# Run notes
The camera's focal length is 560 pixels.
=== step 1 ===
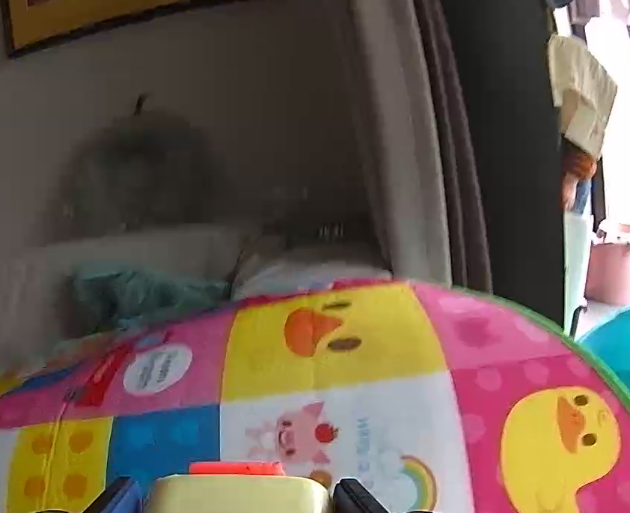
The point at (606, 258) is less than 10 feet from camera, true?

Yes

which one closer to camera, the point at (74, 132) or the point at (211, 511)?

The point at (211, 511)

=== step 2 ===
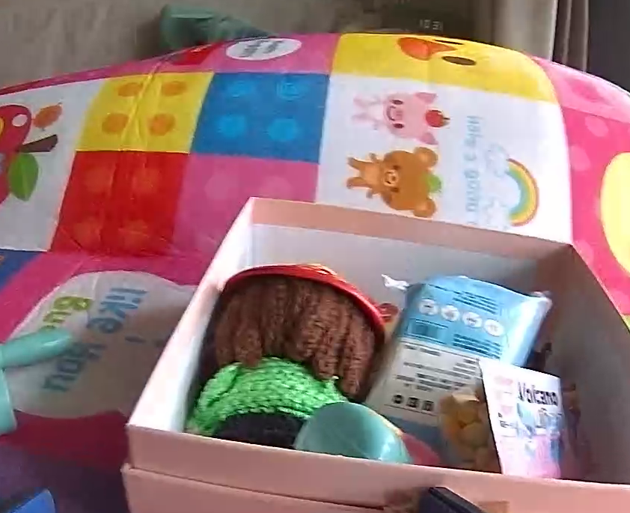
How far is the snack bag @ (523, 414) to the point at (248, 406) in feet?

0.4 feet

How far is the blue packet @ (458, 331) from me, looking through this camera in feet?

0.8 feet

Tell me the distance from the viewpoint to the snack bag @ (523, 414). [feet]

0.7 feet

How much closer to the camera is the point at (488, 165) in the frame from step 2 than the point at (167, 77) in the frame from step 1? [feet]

2.7 feet

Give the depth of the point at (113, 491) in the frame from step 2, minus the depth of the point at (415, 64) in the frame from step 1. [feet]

-1.9 feet

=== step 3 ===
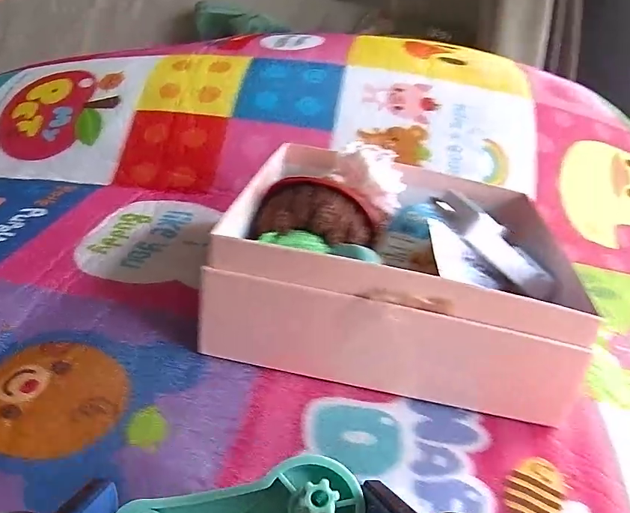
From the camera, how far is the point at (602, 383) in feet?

1.1 feet

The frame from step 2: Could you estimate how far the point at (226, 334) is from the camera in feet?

0.7 feet

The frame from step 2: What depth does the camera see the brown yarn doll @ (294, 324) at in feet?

0.7 feet

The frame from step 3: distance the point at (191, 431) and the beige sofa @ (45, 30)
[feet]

4.4 feet

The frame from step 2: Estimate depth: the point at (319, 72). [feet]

1.5 feet

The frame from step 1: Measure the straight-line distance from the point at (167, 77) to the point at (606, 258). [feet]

7.4 feet

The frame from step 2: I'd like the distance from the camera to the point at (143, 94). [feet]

1.5 feet

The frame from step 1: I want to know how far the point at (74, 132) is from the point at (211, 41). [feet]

1.3 feet

